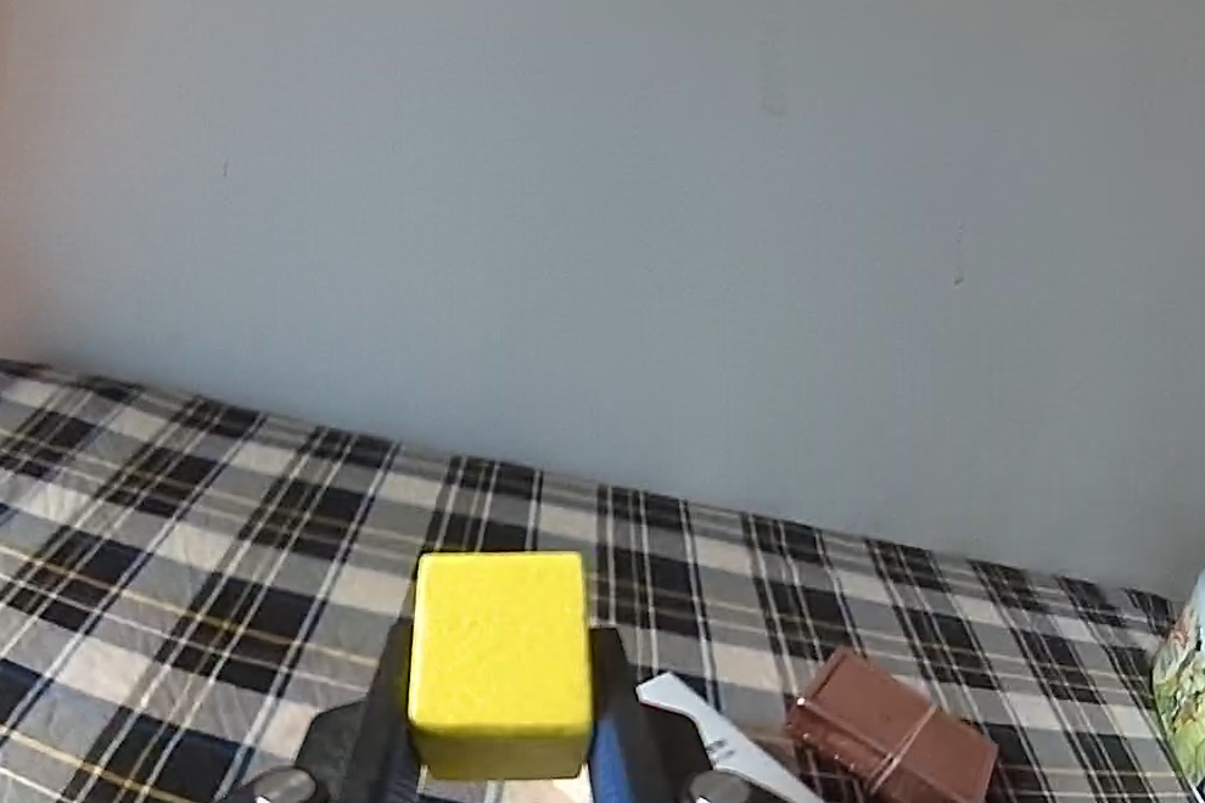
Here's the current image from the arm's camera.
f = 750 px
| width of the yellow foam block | 0.025 meters. |
